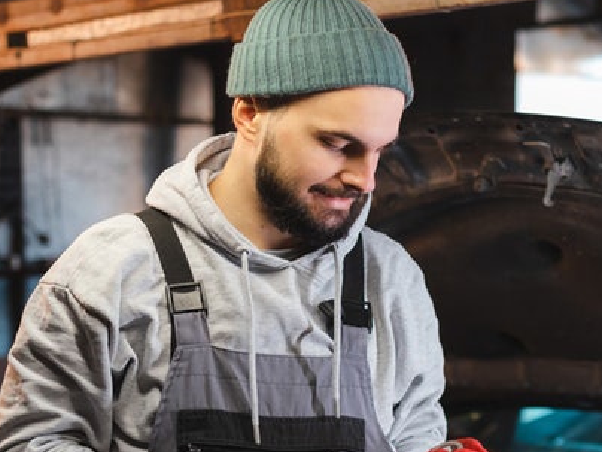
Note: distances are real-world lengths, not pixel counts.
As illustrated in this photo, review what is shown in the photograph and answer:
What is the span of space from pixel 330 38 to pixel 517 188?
0.96 m

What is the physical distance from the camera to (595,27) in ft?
30.3

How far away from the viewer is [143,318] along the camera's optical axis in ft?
5.75

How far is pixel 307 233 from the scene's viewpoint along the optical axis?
1.80 meters

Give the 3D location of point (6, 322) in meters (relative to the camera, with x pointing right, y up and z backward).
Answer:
(-1.75, -0.58, -7.06)

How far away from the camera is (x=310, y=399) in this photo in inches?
71.1

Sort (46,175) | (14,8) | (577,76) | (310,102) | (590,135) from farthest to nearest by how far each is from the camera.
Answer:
(577,76) → (46,175) → (14,8) → (590,135) → (310,102)

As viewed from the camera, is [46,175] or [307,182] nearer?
[307,182]

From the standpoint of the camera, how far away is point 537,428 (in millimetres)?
3689

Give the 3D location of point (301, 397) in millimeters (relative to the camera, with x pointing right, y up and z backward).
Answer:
(1, -268, -1801)

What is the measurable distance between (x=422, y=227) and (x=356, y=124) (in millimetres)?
1101

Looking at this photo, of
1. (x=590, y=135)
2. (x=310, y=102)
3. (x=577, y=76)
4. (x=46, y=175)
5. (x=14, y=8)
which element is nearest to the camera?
(x=310, y=102)

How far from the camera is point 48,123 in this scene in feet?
23.4

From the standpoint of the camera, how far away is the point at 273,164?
5.82 feet

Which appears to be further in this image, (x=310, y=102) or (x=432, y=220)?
(x=432, y=220)

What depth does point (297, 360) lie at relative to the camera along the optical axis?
181cm

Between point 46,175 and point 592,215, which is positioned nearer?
point 592,215

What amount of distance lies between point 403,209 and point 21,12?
1.77 m

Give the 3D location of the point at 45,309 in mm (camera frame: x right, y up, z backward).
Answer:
(-373, -123, -1725)

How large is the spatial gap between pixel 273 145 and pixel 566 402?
1.53 meters

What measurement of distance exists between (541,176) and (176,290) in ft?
3.43

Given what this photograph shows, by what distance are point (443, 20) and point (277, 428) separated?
445 cm

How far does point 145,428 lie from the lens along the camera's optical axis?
5.79 feet
